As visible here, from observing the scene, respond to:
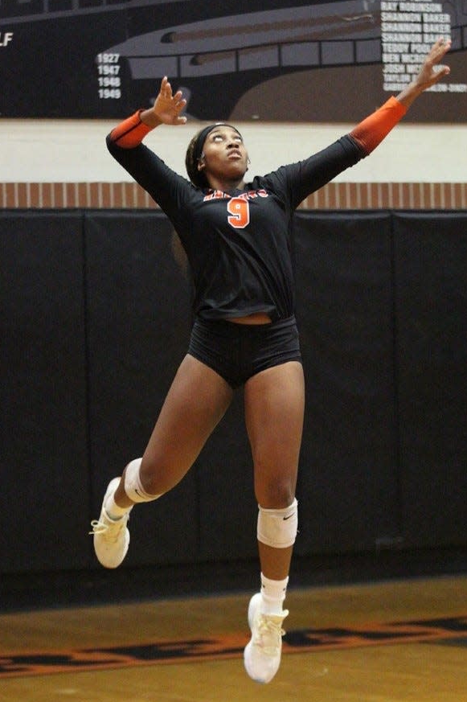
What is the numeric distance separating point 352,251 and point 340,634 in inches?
164

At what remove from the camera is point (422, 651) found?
1554cm

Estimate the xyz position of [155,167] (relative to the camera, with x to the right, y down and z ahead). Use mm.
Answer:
(-296, -697, 11409)

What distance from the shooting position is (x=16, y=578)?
18874 millimetres

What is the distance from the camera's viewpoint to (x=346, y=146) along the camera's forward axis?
11.5 metres

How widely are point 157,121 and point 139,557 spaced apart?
8549mm

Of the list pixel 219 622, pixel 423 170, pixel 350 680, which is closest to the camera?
pixel 350 680

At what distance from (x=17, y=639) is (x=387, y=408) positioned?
4431 mm

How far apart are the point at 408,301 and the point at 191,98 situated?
2245mm

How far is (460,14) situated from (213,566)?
4.29 meters

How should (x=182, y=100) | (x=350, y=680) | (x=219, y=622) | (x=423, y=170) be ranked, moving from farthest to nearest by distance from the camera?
(x=423, y=170)
(x=219, y=622)
(x=350, y=680)
(x=182, y=100)

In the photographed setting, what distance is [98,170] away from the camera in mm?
19477

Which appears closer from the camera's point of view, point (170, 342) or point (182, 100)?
point (182, 100)

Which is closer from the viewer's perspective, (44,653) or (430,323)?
(44,653)

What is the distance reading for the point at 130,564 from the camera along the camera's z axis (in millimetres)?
19290

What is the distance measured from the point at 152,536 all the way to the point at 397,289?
2.65 m

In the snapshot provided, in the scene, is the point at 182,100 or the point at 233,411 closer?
the point at 182,100

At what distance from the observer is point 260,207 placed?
36.8 ft

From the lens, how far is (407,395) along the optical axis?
20666 mm

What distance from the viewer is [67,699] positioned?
13393 millimetres

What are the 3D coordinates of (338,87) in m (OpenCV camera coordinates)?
(0.72, -1.79, 20.38)

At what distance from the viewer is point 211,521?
64.3 feet

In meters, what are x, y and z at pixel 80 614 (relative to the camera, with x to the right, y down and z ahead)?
(-0.95, 1.64, 18.67)
